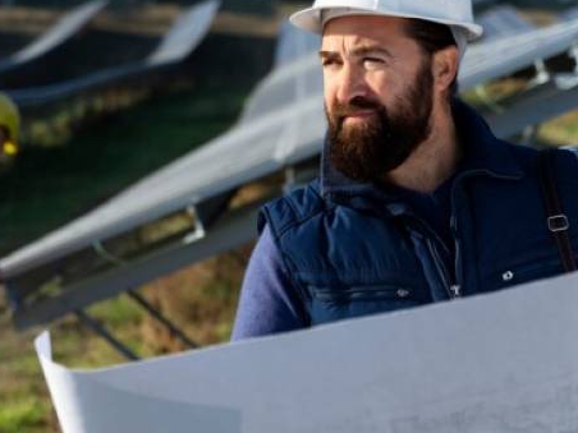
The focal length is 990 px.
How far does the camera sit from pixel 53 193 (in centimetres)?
1182

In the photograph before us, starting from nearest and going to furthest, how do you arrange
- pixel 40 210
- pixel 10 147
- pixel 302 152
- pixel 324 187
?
1. pixel 324 187
2. pixel 302 152
3. pixel 10 147
4. pixel 40 210

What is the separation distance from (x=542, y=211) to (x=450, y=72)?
295mm

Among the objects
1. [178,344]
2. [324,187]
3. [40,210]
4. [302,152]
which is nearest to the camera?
[324,187]

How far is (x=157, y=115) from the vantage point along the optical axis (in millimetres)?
16761

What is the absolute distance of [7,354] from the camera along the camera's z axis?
21.6ft

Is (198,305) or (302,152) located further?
(198,305)

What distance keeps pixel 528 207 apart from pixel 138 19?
2451 cm

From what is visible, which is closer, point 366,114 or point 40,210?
point 366,114

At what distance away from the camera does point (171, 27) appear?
2400 cm

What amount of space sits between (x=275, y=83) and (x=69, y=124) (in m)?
5.09

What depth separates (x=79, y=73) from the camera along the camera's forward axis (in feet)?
70.0

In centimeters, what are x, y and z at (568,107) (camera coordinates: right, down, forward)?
(117, -45, 424)

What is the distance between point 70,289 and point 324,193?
2.52 m

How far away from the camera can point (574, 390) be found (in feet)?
4.63

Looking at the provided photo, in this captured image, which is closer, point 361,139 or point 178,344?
point 361,139

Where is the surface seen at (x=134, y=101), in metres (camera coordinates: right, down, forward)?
(-2.79, -2.09, 17.92)

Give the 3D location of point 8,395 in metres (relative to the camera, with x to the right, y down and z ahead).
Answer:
(-1.64, 1.05, 5.71)

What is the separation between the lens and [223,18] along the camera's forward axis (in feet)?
80.5

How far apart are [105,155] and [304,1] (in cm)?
1404

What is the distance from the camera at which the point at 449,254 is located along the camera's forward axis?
166 cm

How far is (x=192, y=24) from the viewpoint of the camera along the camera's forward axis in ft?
67.9

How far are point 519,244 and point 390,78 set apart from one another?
0.35 metres
